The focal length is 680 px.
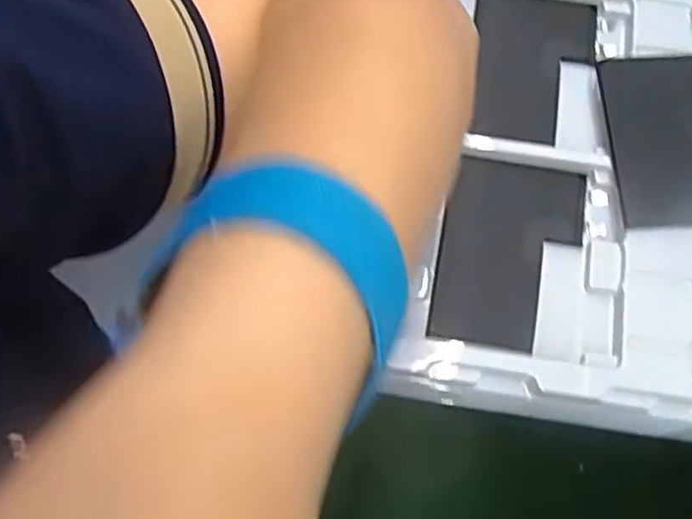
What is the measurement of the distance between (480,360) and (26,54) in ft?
0.654

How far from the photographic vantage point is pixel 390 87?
0.259 meters

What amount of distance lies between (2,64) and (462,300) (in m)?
0.193

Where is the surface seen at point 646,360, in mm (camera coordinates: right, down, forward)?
(128, 43, 279)

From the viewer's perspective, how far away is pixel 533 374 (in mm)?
281

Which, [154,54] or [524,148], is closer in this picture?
[154,54]

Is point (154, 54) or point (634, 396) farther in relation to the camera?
point (634, 396)

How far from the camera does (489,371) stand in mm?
286

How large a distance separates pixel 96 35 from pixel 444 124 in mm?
135

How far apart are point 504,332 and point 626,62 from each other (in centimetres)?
14.9

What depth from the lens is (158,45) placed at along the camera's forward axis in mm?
210

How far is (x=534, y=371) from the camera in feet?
0.923

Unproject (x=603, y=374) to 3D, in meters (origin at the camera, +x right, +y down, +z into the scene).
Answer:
(0.110, 0.048, 0.280)

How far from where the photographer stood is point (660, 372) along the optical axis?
0.276 meters

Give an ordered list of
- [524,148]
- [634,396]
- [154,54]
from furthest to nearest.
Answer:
1. [524,148]
2. [634,396]
3. [154,54]

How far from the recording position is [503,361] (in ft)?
0.936

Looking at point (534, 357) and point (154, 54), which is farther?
point (534, 357)

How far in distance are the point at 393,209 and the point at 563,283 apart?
84 mm

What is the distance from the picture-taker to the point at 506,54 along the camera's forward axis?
33.2 cm

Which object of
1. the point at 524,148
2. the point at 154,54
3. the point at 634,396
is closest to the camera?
the point at 154,54

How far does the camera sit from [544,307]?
29.3cm

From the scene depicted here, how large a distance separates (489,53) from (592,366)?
16.4 cm

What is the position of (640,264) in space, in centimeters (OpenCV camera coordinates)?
(13.2, 0.2, 28.9)
